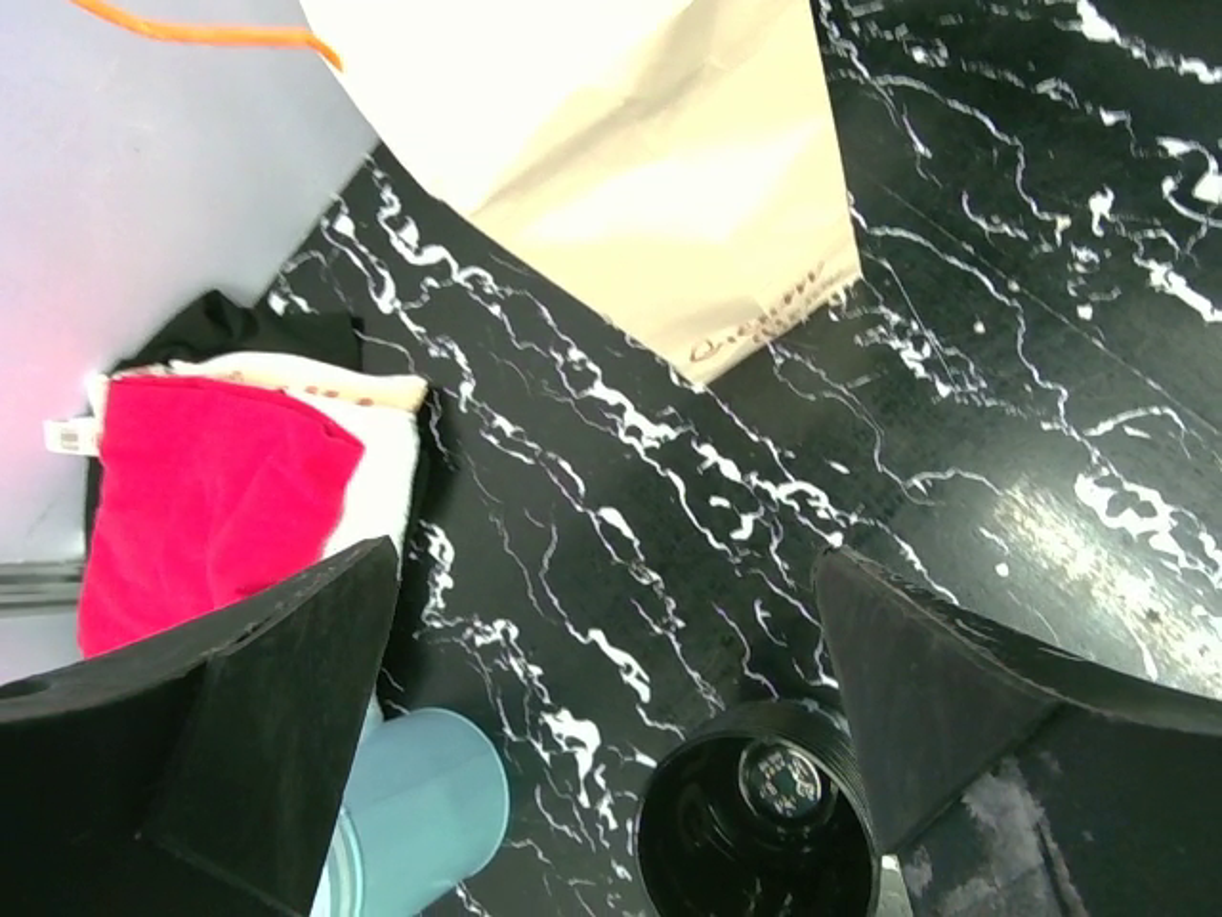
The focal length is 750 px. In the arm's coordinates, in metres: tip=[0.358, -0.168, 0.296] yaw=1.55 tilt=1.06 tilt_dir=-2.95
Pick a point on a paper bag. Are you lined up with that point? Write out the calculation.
Paper bag: pixel (642, 144)
Spot straight below the gripper: (792, 576)
Offset right in the image: about -0.011 m
Offset up in the image: about 0.124 m
Image right, in the arm's axes = (cos(yaw), sin(yaw)) = (cos(1.55), sin(1.55)) = (0.021, 1.000)
Image up, in the arm's axes = (-sin(yaw), cos(yaw)) = (-1.000, 0.021)
Move = offset right * image right + offset up * image up = -0.011 * (0.021, 1.000) + 0.124 * (-1.000, 0.021) = (-0.124, -0.008) m
Goal = tip + move = (0.358, -0.168) + (-0.124, -0.008) = (0.234, -0.176) m
Distance to move = sqrt((-0.124)^2 + (-0.008)^2) = 0.124 m
Lined up (within 0.02 m)? 0.124 >= 0.02, so no
